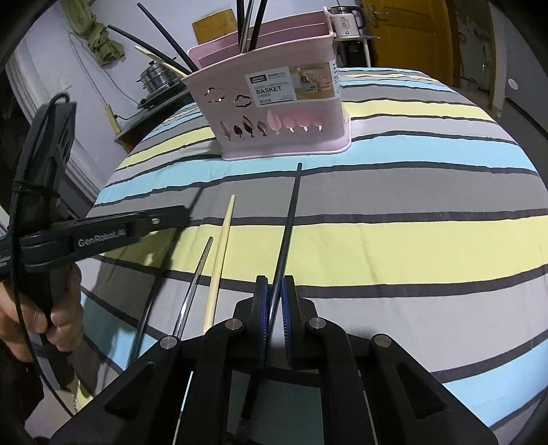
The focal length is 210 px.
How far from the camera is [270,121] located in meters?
0.18

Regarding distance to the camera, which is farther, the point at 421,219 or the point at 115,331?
the point at 115,331

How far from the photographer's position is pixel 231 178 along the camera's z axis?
20.1 cm

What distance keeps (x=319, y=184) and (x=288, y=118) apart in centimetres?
6.8

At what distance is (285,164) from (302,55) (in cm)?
10.2

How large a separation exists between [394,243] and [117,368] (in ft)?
0.78

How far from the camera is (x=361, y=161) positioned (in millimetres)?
163

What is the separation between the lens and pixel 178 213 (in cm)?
17.3

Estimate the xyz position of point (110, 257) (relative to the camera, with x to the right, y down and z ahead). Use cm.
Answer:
(-19.7, 3.4, 19.9)

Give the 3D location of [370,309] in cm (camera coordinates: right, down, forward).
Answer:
(5.3, 4.4, 10.0)

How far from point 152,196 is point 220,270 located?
0.543 feet

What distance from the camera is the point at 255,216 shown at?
0.16 meters

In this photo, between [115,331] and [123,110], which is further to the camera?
[123,110]

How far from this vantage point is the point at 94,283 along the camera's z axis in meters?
0.19

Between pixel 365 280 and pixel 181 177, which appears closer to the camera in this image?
pixel 365 280

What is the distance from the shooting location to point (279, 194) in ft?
0.56

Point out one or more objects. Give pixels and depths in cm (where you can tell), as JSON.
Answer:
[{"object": "striped cloth", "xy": [411, 239], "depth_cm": 11.3}, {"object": "pink utensil basket", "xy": [274, 112], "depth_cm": 16.8}, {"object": "kettle", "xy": [347, 19]}, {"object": "pale wooden chopstick", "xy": [220, 253], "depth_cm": 15.2}, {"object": "metal chopstick", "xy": [195, 284], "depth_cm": 14.4}]

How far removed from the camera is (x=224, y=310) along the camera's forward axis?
126 mm
